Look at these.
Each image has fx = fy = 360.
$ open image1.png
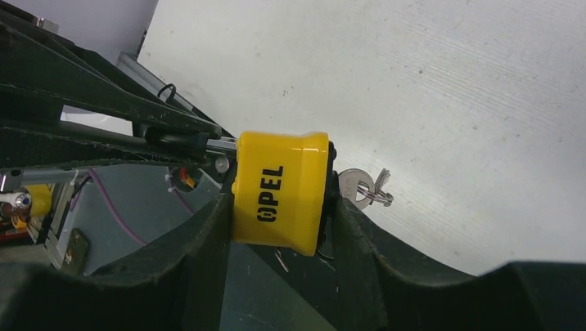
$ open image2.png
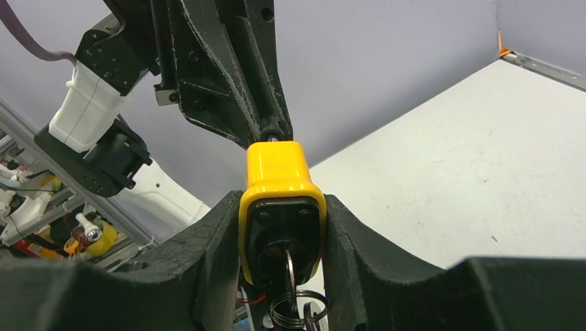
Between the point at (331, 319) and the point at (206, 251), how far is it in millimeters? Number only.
51
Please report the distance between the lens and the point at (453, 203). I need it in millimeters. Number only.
651
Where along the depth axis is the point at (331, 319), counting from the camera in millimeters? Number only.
112
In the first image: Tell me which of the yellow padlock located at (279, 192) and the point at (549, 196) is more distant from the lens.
point at (549, 196)
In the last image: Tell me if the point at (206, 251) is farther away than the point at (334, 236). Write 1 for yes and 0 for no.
0
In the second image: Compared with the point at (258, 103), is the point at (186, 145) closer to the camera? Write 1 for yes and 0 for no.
0
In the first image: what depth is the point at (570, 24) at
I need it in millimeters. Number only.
362
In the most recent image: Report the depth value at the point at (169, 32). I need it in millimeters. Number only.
210
